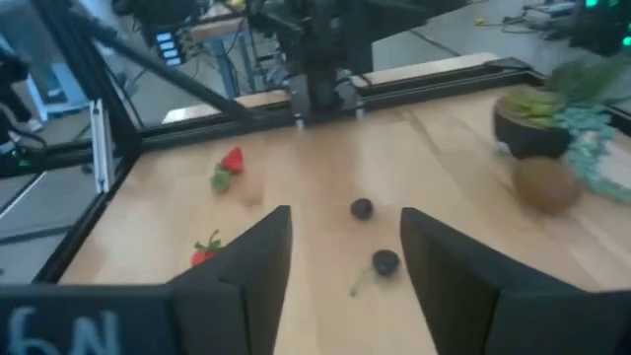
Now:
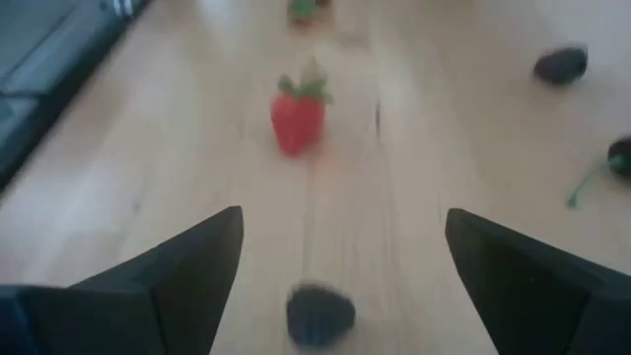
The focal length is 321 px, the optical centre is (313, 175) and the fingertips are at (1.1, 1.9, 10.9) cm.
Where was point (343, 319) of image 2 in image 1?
out of view
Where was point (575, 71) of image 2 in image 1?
[365, 213]
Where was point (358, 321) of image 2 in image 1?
out of view
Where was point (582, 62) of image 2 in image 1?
[369, 207]
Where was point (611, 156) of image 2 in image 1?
[375, 262]
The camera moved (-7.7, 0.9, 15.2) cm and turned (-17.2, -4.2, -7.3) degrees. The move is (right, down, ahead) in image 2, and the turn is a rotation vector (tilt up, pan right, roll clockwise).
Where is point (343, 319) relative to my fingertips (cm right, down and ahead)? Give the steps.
In image 1: out of view, so can't triangulate
Estimated depth ≈ 12.6 cm
Right of the camera = (x - centre x) * depth / focal length = (343 - 313) * 12.6 / 321 = 1.2 cm
Down from the camera = (y - centre y) * depth / focal length = (319 - 175) * 12.6 / 321 = 5.7 cm
From the fingertips = (right, down, depth) - fingertips = (1.2, 5.7, 12.6) - (1.1, 1.9, 10.9) = (0.1, 3.8, 1.7) cm
Would the fingertips close on that exact spot? no
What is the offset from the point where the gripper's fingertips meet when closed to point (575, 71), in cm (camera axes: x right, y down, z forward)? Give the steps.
In image 1: (365, 213)
Lens distortion: small
With the camera's turn undone = (365, 213) rotated by (17.2, 4.2, 7.3) degrees = (391, 124)
Shift in x = 391 - 575 = -184 px
Pixels from centre = 391 - 313 = 78 px
Depth = (focal length * move right - pixels from centre * move ahead) / shift = (321 * (-7.7) - 78 * 15.2) / (-184) = (-2471.7 - 1185.6) / (-184) = -3657.3 / (-184) = 19.9 cm
Right of the camera ≈ 16.5 cm
Down from the camera ≈ -6.6 cm
From the fingertips = (right, down, depth) - fingertips = (16.5, -6.6, 19.9) - (1.1, 1.9, 10.9) = (15.4, -8.5, 9.0) cm
Would the fingertips close on that exact spot? no
